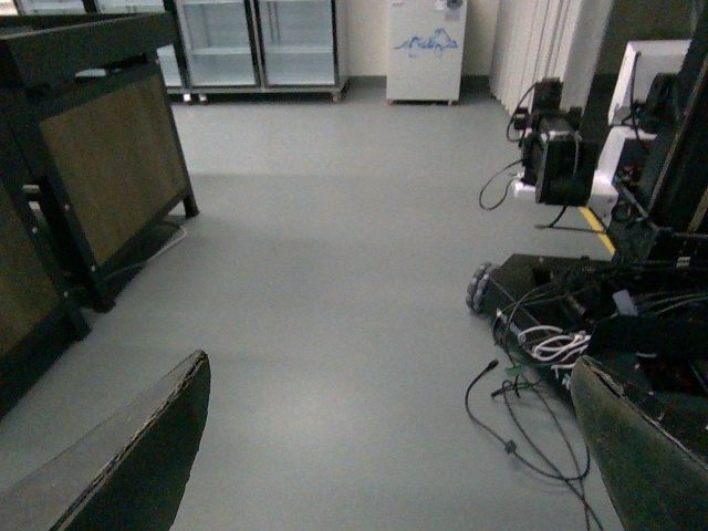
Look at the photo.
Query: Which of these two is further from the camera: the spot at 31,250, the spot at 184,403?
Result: The spot at 31,250
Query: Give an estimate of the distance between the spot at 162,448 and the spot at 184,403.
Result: About 9 mm
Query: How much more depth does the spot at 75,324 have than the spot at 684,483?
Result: About 1088 mm
